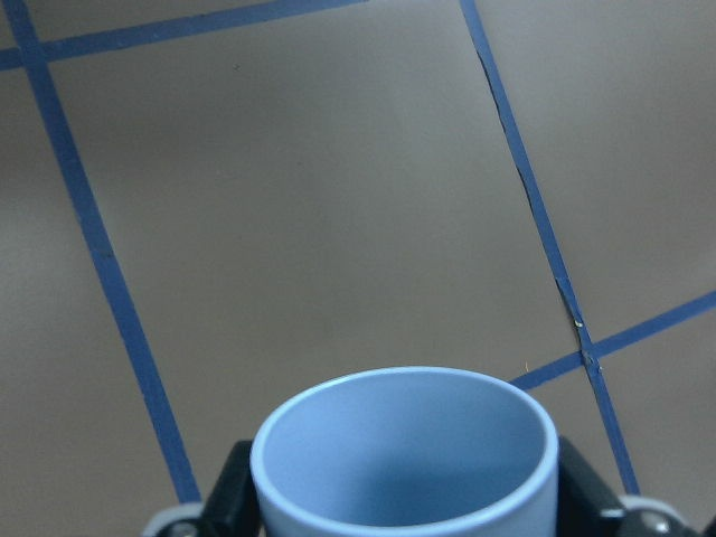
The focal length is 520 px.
Input: Taking the spot at pixel (120, 498) as the closer one, how much farther is the spot at pixel (448, 84)?
Output: about 6.4 cm
Input: Now find how far the spot at pixel (448, 84) is from the spot at pixel (142, 387).
Output: about 23.3 cm
Input: Tell me the distance from the camera to the spot at pixel (591, 33).
Output: about 33.5 cm
Input: is the spot at pixel (142, 387) behind the spot at pixel (672, 33) depth-wise
(yes/no)
Output: no
Input: Estimate depth: the spot at pixel (250, 256).
Output: about 26.5 cm
Input: From this vantage point, how far off is the spot at pixel (556, 308)?
Output: about 31.4 cm
